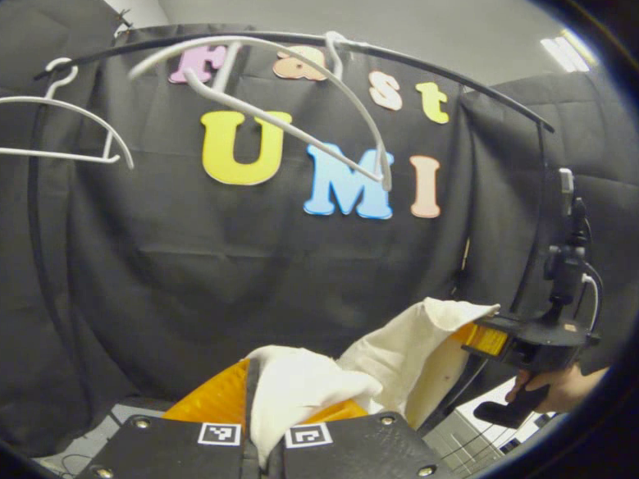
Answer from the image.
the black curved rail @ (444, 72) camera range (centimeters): 28.9
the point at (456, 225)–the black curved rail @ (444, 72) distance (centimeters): 89.4
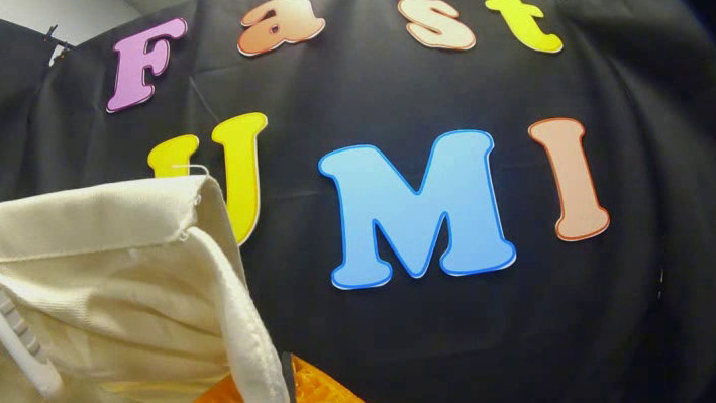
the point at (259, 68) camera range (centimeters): 64.0
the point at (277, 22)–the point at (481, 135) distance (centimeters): 55.7
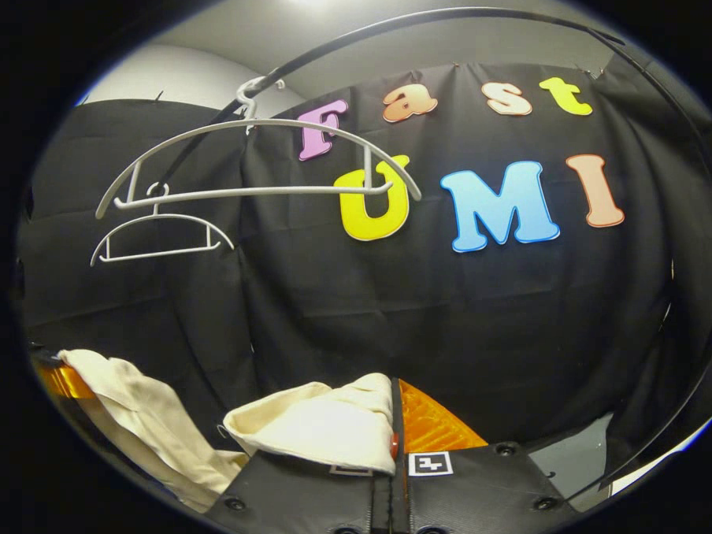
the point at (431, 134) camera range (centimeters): 73.2
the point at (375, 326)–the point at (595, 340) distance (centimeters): 75.0
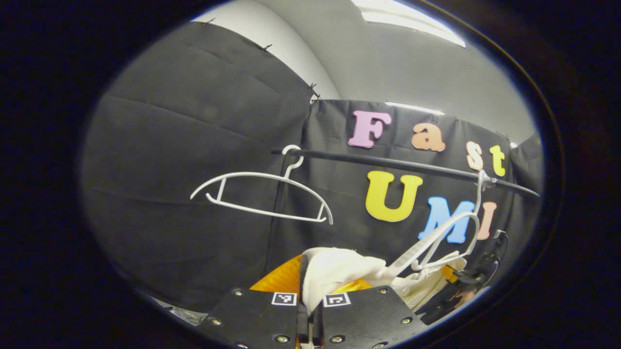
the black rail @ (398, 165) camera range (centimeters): 25.1
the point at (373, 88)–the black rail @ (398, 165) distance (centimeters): 316.4
